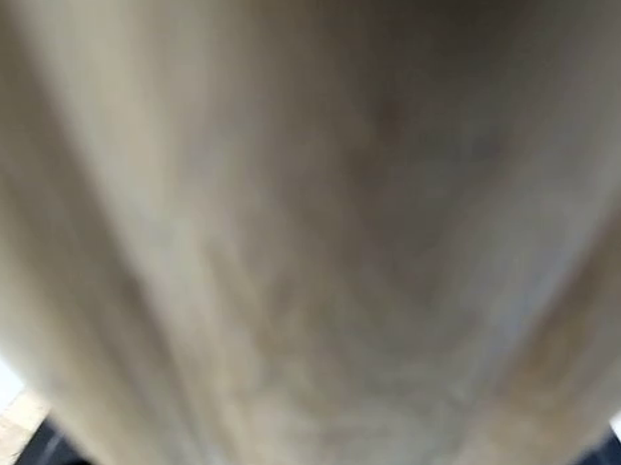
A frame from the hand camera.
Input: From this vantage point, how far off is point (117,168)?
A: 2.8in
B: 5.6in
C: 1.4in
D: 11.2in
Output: A: 2.8in
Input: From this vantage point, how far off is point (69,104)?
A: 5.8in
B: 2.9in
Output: B: 2.9in
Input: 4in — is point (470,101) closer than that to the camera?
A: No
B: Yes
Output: B: Yes
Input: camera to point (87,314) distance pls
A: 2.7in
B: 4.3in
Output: A: 2.7in
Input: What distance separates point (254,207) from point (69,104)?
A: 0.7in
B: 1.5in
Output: B: 1.5in
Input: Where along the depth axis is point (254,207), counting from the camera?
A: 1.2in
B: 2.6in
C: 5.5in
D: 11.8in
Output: B: 2.6in
